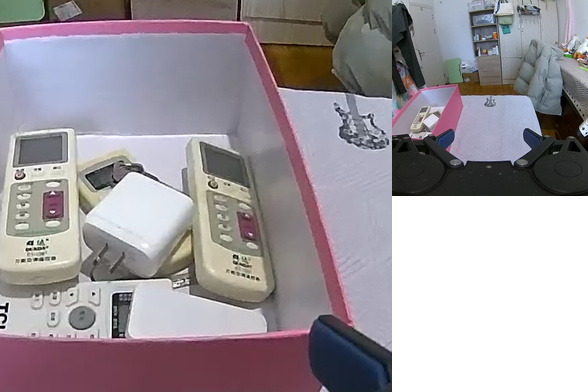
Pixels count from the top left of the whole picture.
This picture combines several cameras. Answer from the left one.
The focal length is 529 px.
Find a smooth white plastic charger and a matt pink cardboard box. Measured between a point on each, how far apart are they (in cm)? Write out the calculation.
Smooth white plastic charger: pixel (141, 224), depth: about 32.0 cm
Matt pink cardboard box: pixel (102, 383), depth: about 21.0 cm
Gap in the image plane: about 6.4 cm
Depth gap = 32.0 - 21.0 = 11.0 cm
Straight-line distance = sqrt(gap in the image plane^2 + depth gap^2) = sqrt(6.4^2 + 11.0^2) = 12.7 cm
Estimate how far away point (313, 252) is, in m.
0.239
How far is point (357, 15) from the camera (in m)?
1.105
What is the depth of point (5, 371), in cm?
20.7
